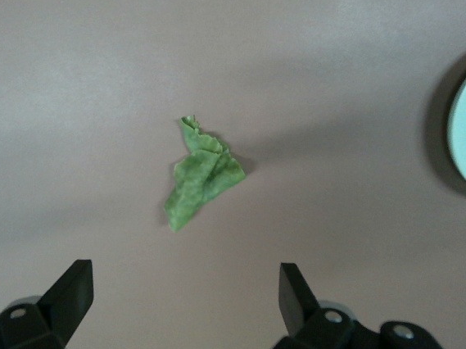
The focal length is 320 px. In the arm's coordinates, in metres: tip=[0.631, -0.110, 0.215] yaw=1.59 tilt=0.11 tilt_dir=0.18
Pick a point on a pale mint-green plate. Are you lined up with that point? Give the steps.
Pale mint-green plate: at (454, 121)
Going straight down, the gripper lands at: (194, 178)
Error right in the image ≈ 0.292 m
Error up in the image ≈ 0.057 m
Image right, in the arm's axes = (cos(yaw), sin(yaw)) = (cos(1.59), sin(1.59)) = (-0.019, 1.000)
Image up, in the arm's axes = (-sin(yaw), cos(yaw)) = (-1.000, -0.019)
Move = error right × image right + error up × image up = 0.292 × (-0.019, 1.000) + 0.057 × (-1.000, -0.019) = (-0.063, 0.291) m
Target = tip + move = (0.631, -0.110) + (-0.063, 0.291) = (0.568, 0.181) m
Distance to move = √((-0.063)² + 0.291²) = 0.298 m
Lined up (within 0.02 m)? 0.298 ≥ 0.02, so no
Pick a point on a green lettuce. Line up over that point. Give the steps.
Green lettuce: at (208, 171)
Going straight down, the gripper lands at: (194, 178)
Error right in the image ≈ 0.016 m
Error up in the image ≈ 0.007 m
Image right, in the arm's axes = (cos(yaw), sin(yaw)) = (cos(1.59), sin(1.59)) = (-0.019, 1.000)
Image up, in the arm's axes = (-sin(yaw), cos(yaw)) = (-1.000, -0.019)
Move = error right × image right + error up × image up = 0.016 × (-0.019, 1.000) + 0.007 × (-1.000, -0.019) = (-0.007, 0.016) m
Target = tip + move = (0.631, -0.110) + (-0.007, 0.016) = (0.624, -0.094) m
Distance to move = √((-0.007)² + 0.016²) = 0.017 m
Already lined up (within 0.02 m)? 0.017 < 0.02, so yes
